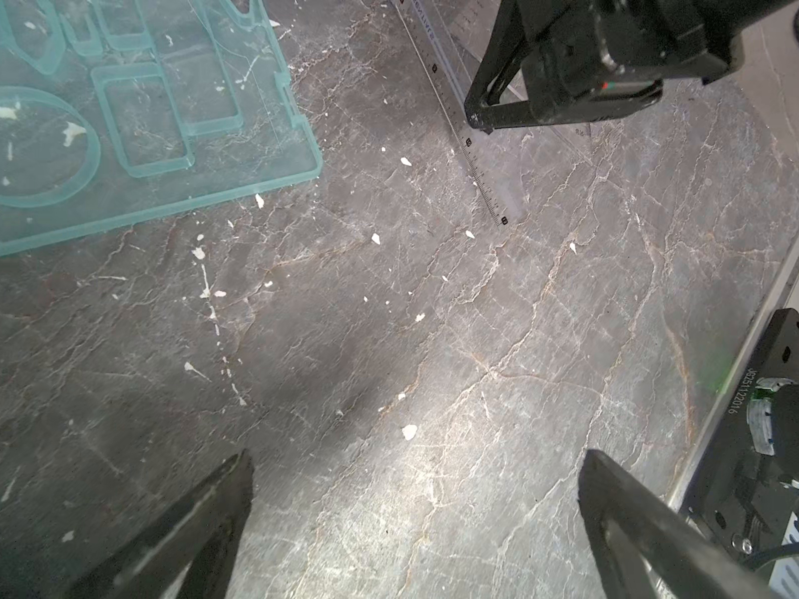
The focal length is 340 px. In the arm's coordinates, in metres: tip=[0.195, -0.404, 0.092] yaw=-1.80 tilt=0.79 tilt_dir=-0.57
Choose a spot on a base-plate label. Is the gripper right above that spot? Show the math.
Base-plate label: pixel (743, 391)
Going straight down, the gripper lands at: (366, 437)
Offset right in the image ≈ 0.282 m
Offset up in the image ≈ 0.018 m
Image right, in the arm's axes = (cos(yaw), sin(yaw)) = (cos(-1.80), sin(-1.80)) = (-0.227, -0.974)
Image up, in the arm's axes = (-sin(yaw), cos(yaw)) = (0.974, -0.227)
Move = offset right × image right + offset up × image up = 0.282 × (-0.227, -0.974) + 0.018 × (0.974, -0.227) = (-0.046, -0.279) m
Target = tip + move = (0.195, -0.404) + (-0.046, -0.279) = (0.149, -0.683) m
Distance to move = √((-0.046)² + (-0.279)²) = 0.283 m
Lined up (within 0.02 m)? 0.283 ≥ 0.02, so no
